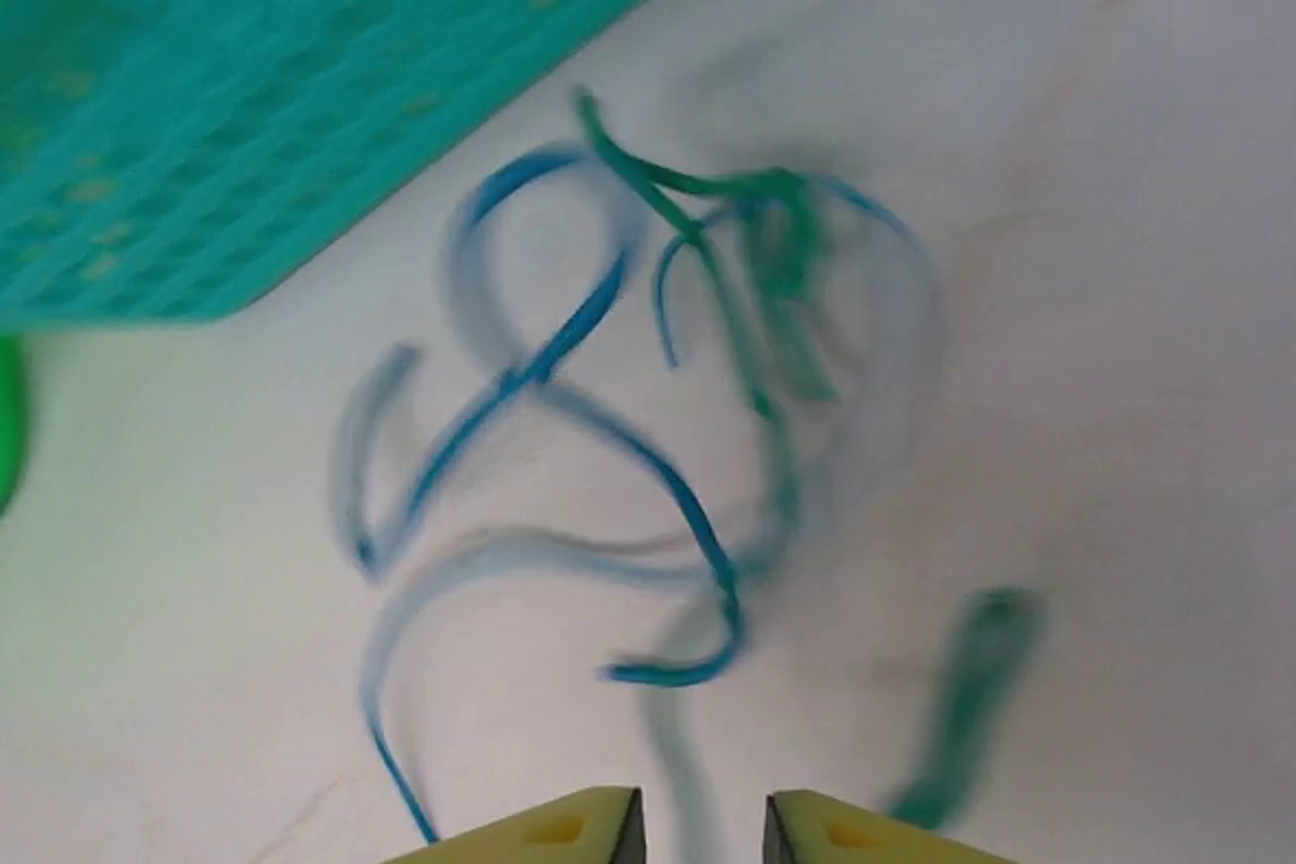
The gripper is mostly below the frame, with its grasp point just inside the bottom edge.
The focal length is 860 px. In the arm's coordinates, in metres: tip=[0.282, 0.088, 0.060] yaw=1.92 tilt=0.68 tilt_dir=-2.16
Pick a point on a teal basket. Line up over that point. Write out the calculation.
Teal basket: at (190, 142)
Spot straight below the gripper: (835, 752)
Error right in the image ≈ -0.094 m
Error up in the image ≈ 0.099 m
Image right, in the arm's axes = (cos(yaw), sin(yaw)) = (cos(1.92), sin(1.92)) = (-0.342, 0.940)
Image up, in the arm's axes = (-sin(yaw), cos(yaw)) = (-0.940, -0.342)
Move = error right × image right + error up × image up = -0.094 × (-0.342, 0.940) + 0.099 × (-0.940, -0.342) = (-0.061, -0.122) m
Goal = tip + move = (0.282, 0.088) + (-0.061, -0.122) = (0.221, -0.034) m
Distance to move = √((-0.061)² + (-0.122)²) = 0.136 m
Lined up before the move (within 0.02 m)? 0.136 ≥ 0.02, so no
